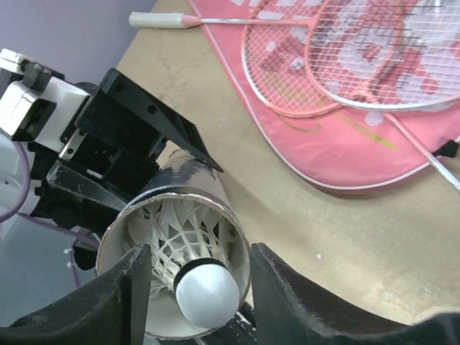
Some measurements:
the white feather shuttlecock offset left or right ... 0.006 metres to the left
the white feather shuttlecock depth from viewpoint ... 0.175 metres
